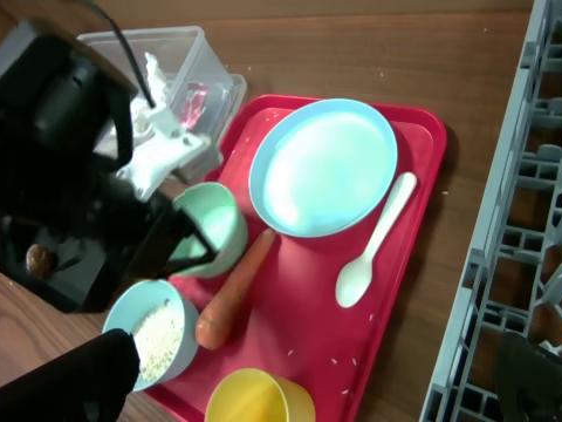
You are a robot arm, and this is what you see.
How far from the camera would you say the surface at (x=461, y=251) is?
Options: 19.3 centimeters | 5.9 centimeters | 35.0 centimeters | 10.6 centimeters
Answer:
35.0 centimeters
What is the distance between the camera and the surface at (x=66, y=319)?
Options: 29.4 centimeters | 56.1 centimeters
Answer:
56.1 centimeters
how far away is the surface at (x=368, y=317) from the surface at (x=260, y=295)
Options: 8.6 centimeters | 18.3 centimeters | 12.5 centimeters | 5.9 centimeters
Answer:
12.5 centimeters
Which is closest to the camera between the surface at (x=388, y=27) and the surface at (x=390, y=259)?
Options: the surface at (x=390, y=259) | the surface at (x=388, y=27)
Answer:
the surface at (x=390, y=259)
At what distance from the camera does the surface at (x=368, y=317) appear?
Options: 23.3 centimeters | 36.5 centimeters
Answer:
36.5 centimeters
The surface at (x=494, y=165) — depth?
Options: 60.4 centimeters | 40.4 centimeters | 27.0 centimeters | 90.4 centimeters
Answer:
27.0 centimeters
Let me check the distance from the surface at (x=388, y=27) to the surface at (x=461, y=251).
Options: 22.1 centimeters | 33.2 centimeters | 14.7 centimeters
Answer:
33.2 centimeters
